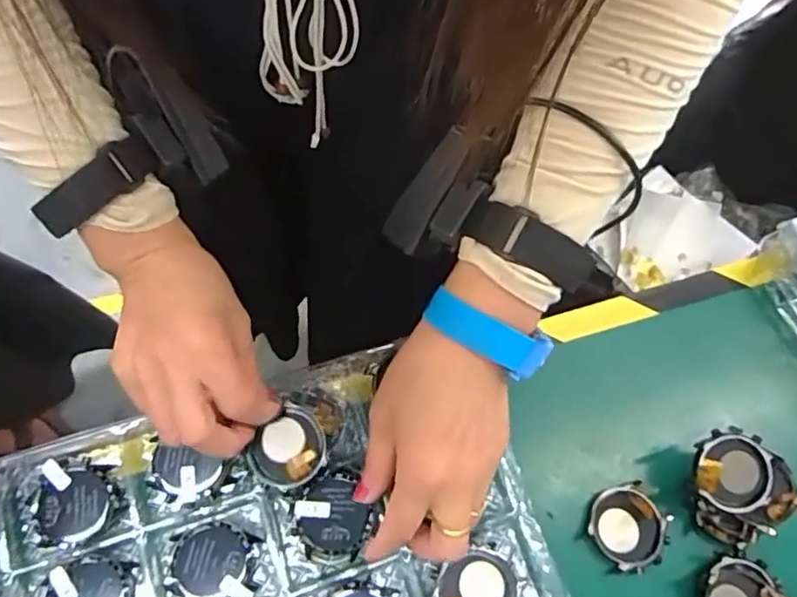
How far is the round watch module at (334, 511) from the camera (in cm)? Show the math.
Opposite edges: (335, 472), (334, 562)
Actual size ≈ 5.2 cm
Size in pixels = sqrt((335 - 334)^2 + (562 - 472)^2) = 90 px
Focal length ≈ 620 px
Distance from the camera = focal length * actual size / size in pixels = 620 * 5.2 / 90 = 35.8 cm
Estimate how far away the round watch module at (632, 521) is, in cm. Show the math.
Opposite edges: (600, 492), (655, 562)
Actual size ≈ 5.6 cm
Size in pixels = sqrt((655 - 600)^2 + (562 - 492)^2) = 89 px
Distance from the camera = focal length * actual size / size in pixels = 620 * 5.6 / 89 = 39.0 cm
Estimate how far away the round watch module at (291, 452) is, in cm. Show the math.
Opposite edges: (257, 474), (319, 425)
Actual size ≈ 4.6 cm
Size in pixels = sqrt((319 - 257)^2 + (474 - 425)^2) = 79 px
Distance from the camera = focal length * actual size / size in pixels = 620 * 4.6 / 79 = 36.1 cm
